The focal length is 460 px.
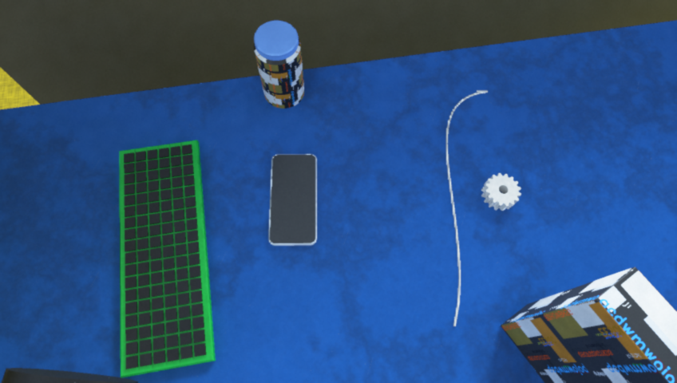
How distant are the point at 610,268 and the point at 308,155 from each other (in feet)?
1.696

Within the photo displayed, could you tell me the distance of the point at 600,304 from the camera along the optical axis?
0.447 meters

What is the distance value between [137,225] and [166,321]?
158mm

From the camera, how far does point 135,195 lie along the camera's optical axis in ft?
2.450

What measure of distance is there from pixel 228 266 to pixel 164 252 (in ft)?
0.324

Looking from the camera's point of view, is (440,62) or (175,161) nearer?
(175,161)

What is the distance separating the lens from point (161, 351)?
0.658 metres

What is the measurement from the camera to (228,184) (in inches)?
30.39

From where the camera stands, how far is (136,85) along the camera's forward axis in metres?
1.205

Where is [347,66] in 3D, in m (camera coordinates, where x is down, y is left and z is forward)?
(-0.233, -0.017, 0.863)

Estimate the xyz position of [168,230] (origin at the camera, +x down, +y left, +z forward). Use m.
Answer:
(0.062, 0.266, 0.723)

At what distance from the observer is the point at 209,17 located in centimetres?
103.3

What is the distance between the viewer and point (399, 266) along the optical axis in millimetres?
727

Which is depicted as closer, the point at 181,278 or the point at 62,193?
the point at 181,278

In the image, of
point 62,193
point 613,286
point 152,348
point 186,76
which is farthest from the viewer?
point 186,76

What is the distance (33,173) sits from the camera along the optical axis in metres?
0.772

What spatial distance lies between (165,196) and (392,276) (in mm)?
382
